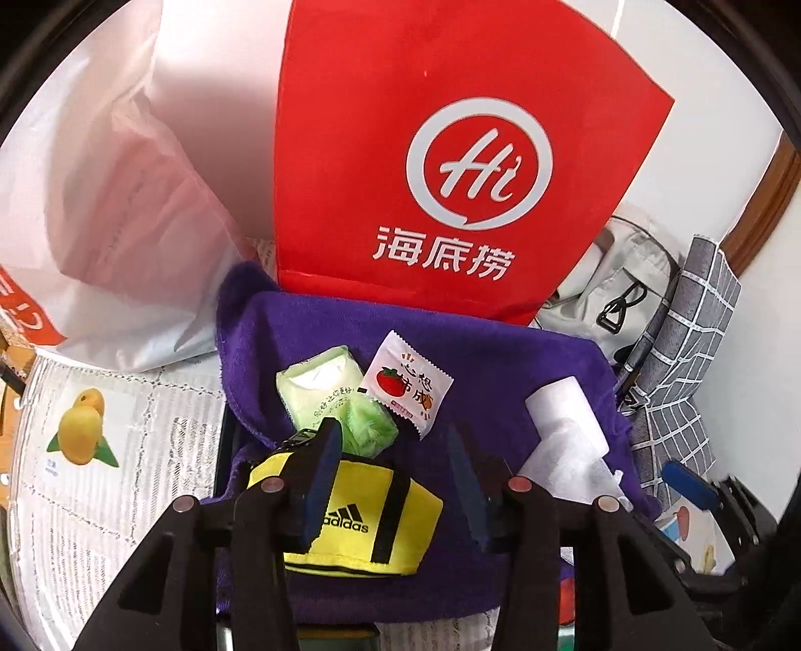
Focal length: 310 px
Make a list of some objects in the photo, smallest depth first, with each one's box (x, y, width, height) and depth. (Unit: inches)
yellow adidas pouch: [249, 452, 194, 125], 5.8 in
green plastic packet: [276, 346, 121, 112], 7.5 in
purple towel: [217, 262, 442, 361], 7.8 in
white snack packet: [360, 331, 93, 109], 8.5 in
white tissue roll: [525, 377, 84, 82], 8.8 in
white fabric bag: [532, 202, 152, 162], 9.9 in

